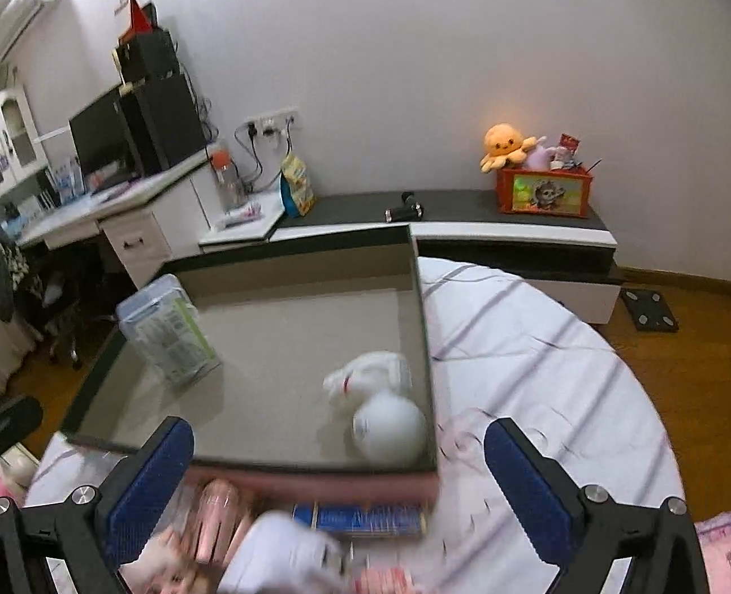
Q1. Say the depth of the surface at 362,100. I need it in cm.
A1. 114.2 cm.

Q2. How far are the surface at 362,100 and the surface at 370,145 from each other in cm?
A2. 18.4 cm.

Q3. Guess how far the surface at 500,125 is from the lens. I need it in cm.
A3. 100.2 cm.

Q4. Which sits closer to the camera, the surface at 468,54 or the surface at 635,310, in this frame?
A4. The surface at 468,54.

